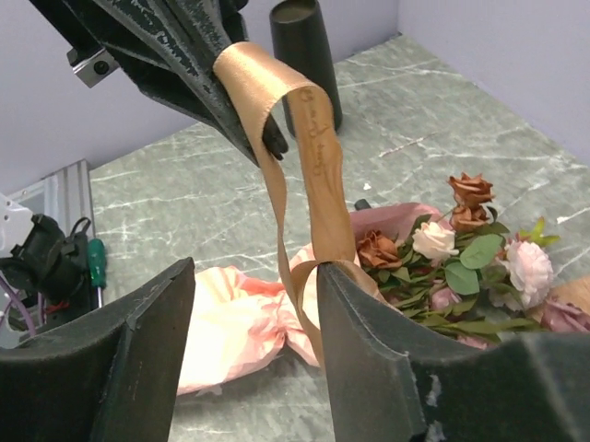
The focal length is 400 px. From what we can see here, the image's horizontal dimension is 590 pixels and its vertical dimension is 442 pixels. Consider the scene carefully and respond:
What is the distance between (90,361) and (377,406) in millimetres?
48

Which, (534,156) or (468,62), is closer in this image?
(534,156)

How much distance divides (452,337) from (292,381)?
18.3 centimetres

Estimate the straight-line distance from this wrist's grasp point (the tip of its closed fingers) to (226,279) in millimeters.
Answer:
383

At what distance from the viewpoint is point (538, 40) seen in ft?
1.857

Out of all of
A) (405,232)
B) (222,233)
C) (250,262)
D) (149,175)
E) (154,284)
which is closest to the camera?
(154,284)

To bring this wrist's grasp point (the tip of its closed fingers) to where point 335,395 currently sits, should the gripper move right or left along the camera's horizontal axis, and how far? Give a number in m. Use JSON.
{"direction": "right", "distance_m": 0.026}

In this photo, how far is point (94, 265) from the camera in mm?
594

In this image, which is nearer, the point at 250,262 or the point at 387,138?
the point at 250,262

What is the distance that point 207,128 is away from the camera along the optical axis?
77.7cm

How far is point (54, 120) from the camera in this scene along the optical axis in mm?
703

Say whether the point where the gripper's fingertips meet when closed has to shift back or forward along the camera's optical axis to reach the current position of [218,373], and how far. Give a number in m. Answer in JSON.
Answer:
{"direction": "forward", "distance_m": 0.276}

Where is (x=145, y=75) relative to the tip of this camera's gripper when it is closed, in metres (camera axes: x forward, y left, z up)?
(0.007, 0.044, 0.076)

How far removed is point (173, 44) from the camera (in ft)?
0.363

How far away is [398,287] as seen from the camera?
469 mm

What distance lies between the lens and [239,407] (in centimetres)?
45.9

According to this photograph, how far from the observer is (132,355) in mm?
81

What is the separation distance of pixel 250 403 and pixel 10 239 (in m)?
0.348

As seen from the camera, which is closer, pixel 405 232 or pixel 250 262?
pixel 405 232

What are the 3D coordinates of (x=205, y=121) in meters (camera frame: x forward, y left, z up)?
(0.143, 0.033, 0.036)

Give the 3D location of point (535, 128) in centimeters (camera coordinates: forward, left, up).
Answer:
(62.9, -36.5, 14.1)

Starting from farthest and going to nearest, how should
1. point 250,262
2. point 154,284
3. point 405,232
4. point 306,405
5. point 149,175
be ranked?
point 149,175 → point 250,262 → point 405,232 → point 306,405 → point 154,284

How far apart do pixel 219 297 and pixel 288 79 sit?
436 mm

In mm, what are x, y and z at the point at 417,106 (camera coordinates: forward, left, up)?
(705, -210, 199)

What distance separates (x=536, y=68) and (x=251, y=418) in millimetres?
608

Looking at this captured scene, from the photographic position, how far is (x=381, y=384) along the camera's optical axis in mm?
65

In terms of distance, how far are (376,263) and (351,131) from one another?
31.7 centimetres
